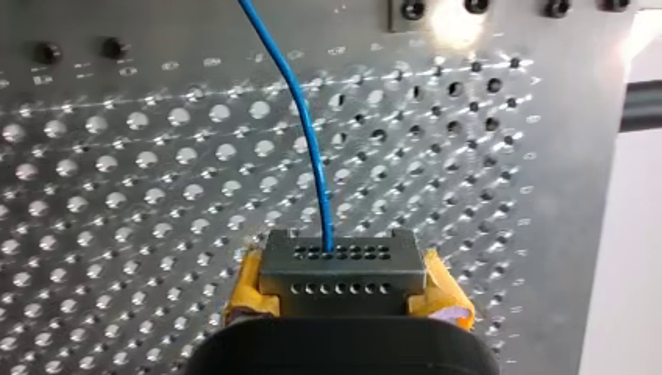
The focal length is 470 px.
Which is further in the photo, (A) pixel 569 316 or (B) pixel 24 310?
(A) pixel 569 316

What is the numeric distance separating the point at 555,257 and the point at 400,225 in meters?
0.099

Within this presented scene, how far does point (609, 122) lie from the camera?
0.841 ft

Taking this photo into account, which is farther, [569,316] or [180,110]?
[569,316]

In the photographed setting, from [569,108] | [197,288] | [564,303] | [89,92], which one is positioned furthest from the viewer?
[564,303]

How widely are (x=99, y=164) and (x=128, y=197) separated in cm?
2.2

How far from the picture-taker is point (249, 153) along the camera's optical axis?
0.245 m

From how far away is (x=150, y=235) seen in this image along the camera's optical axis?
0.257 m

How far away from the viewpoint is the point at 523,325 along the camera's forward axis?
302 mm

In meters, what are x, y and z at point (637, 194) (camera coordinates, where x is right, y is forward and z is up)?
(0.210, 0.326, 0.004)

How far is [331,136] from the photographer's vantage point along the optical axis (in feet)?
0.806

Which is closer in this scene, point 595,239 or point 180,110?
point 180,110

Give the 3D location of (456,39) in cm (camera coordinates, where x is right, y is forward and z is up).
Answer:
(6.1, 23.3, 7.9)

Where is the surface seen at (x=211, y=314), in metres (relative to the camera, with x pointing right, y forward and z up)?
(-0.072, 0.279, -0.068)

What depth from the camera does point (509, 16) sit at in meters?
0.231

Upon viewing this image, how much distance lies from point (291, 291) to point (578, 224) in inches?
8.74

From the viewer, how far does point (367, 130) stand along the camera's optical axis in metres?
0.246

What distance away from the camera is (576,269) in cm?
28.9

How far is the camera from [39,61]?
22.0 centimetres

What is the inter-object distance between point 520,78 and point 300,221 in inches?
5.43

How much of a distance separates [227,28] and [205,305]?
0.506 ft

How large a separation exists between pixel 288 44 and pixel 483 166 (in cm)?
12.3

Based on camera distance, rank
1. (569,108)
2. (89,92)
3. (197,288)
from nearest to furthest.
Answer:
(89,92) → (569,108) → (197,288)
